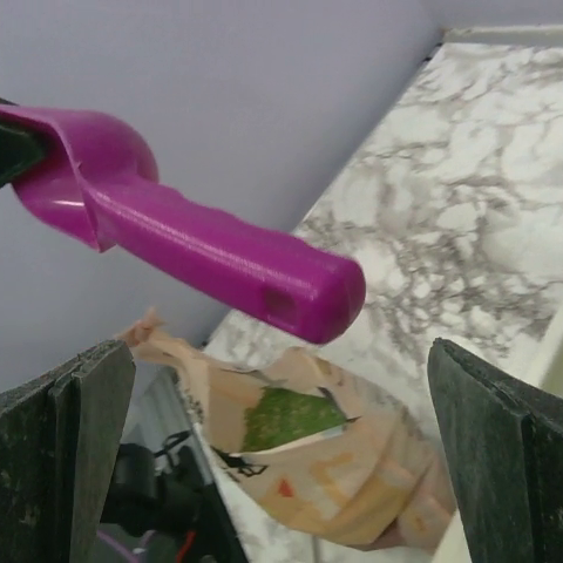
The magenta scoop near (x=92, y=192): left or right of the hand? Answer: left
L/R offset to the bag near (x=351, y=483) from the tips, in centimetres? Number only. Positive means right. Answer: 4.6
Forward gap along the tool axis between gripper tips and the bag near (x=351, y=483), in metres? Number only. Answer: 0.050
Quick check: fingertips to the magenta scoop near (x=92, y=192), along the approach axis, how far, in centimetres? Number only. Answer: 6.2
